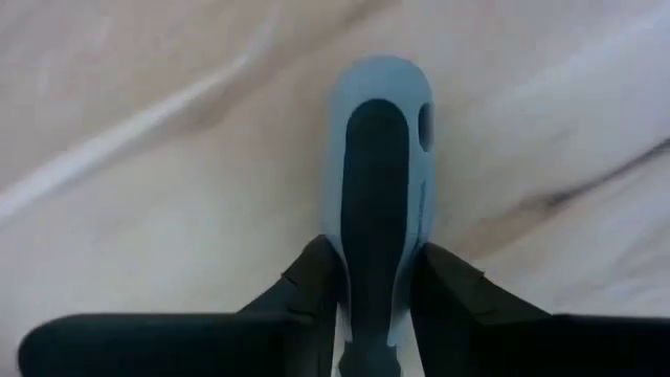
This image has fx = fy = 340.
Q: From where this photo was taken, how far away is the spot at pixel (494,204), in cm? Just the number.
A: 9.6
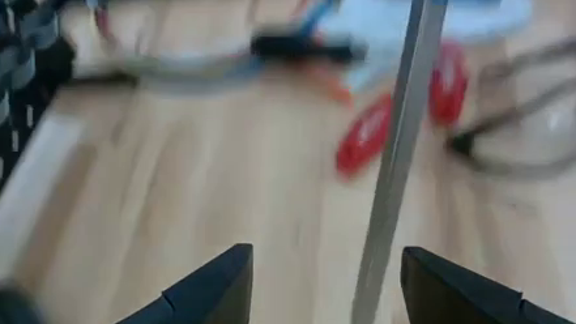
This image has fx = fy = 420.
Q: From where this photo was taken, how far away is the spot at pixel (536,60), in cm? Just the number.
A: 31.4
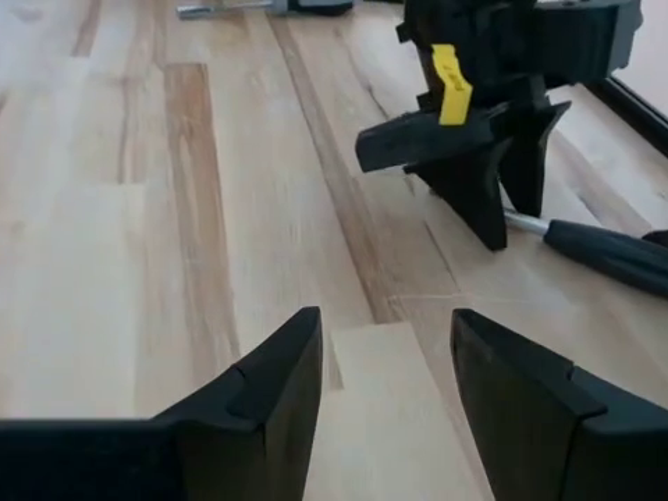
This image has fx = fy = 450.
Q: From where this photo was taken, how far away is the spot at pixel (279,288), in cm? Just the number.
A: 23.7
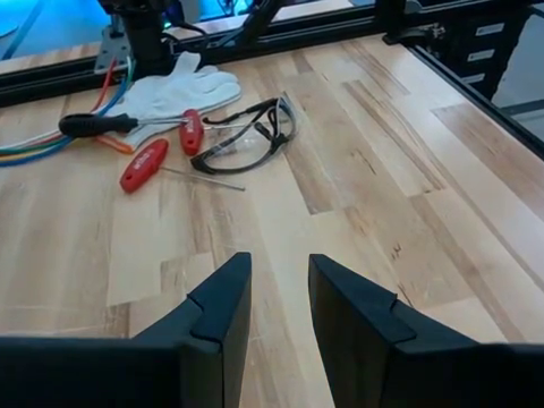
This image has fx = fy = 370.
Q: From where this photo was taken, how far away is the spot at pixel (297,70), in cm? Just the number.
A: 51.2
